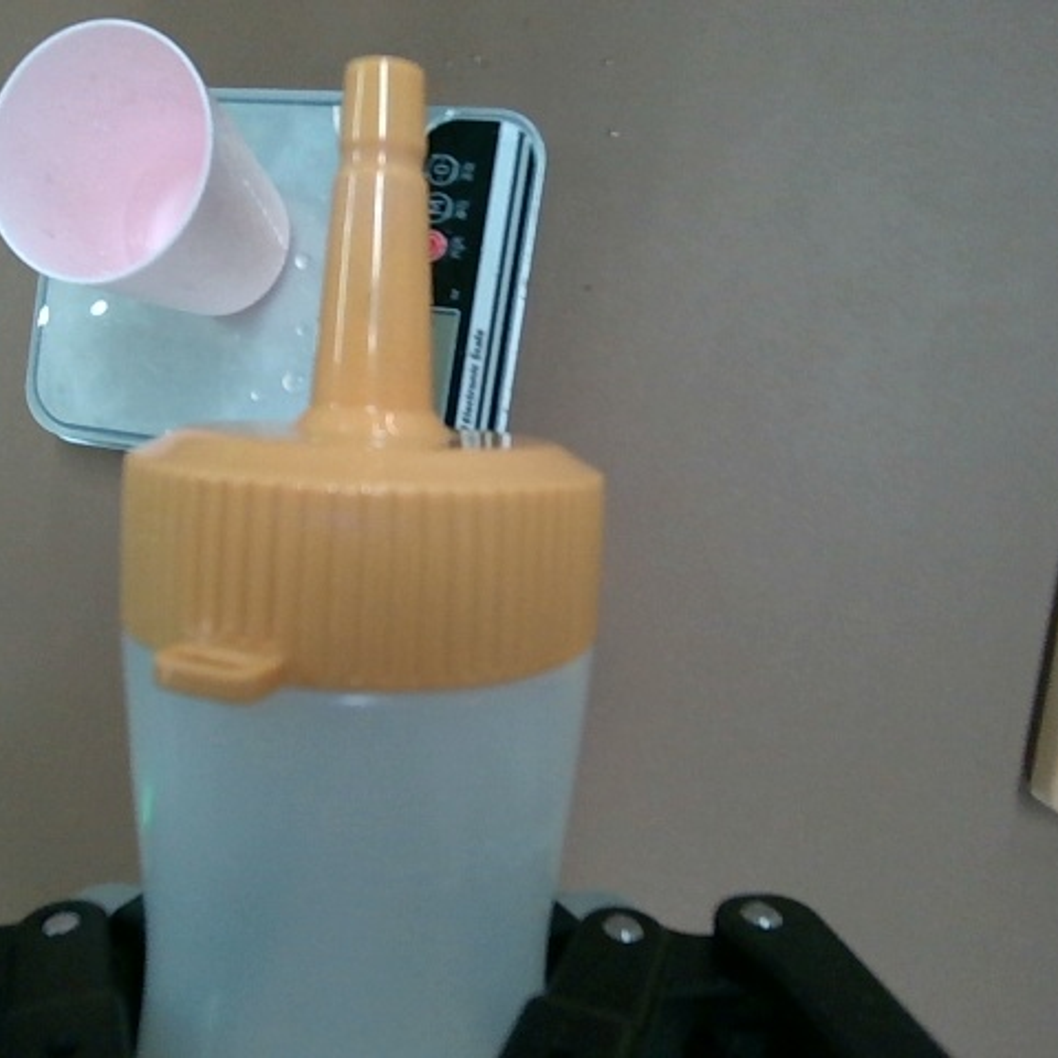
### Suppose the pink cup is centered in the frame; which way should the camera turn to center the bottle near (360, 583) instead, right or left?
right

### If the pink cup shifted slightly right in the frame, would the horizontal distance between the pink cup and the bottle near (360, 583) shrink?
yes

### With pixel rows counted downward from the top edge, which has the larger row number, the bottle near (360, 583) or the pink cup?
the bottle

### Sweeping a ruler's edge bottom-to-top across the picture, which object does it meet first, the pink cup or the bottle near (360, 583)?
the bottle

### Moving the bottle near (360, 583) and the pink cup only sideways so that one eclipses the other as seen from the camera, which gets eclipsed, the bottle near (360, 583) or the pink cup?
the pink cup

